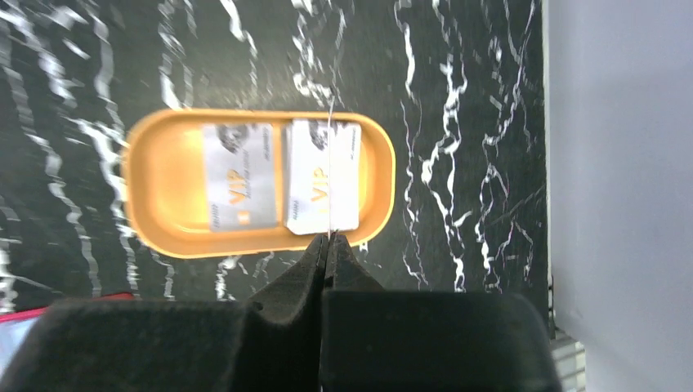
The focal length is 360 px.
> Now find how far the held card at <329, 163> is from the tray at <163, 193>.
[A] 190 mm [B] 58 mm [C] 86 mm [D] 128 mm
D
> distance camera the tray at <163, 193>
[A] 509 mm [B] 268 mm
B
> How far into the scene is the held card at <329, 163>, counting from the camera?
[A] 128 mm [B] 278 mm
B
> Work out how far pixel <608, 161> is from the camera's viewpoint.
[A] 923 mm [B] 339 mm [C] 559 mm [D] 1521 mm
B
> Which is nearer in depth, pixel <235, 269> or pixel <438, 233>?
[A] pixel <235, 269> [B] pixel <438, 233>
A
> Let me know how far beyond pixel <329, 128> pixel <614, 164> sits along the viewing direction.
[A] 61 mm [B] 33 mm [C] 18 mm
A
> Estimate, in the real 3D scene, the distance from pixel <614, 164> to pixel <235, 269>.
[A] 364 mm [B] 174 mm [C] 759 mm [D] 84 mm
A
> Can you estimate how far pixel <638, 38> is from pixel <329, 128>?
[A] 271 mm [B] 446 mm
A
